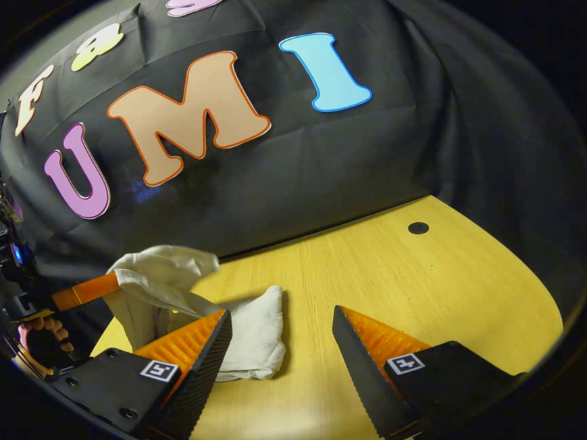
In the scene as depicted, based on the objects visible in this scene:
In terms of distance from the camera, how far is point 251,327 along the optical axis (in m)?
0.375

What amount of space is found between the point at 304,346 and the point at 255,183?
0.467 m

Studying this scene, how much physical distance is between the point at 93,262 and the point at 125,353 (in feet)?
3.014

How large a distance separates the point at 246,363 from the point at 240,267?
0.356 metres

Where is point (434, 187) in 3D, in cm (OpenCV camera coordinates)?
(49.4, -12.7, 63.9)

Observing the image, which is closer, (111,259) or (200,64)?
(200,64)

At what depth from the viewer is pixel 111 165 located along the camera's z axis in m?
0.447

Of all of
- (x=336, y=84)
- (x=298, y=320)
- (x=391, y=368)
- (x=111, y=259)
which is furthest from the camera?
(x=111, y=259)

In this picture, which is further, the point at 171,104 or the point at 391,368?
the point at 171,104

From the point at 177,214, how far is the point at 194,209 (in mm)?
58

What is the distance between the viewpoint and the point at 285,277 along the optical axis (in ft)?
1.670

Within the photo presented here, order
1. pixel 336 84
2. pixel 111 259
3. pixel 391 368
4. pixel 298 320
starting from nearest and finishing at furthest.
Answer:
1. pixel 391 368
2. pixel 298 320
3. pixel 336 84
4. pixel 111 259

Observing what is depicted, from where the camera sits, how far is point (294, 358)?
0.292 meters

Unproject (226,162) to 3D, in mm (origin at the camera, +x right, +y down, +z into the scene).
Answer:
(-176, -174, 541)

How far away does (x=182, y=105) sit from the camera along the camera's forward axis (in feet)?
1.411

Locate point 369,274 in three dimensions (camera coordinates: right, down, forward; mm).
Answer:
(160, 127, 419)

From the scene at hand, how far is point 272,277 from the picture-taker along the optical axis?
52.4cm

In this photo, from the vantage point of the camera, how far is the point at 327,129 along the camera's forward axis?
1.772ft

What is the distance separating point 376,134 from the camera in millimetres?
549

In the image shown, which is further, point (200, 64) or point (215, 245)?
point (215, 245)

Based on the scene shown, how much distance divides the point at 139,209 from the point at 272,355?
1.909 feet

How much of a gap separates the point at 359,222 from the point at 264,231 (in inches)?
11.43

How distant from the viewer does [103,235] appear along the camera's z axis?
1.820ft
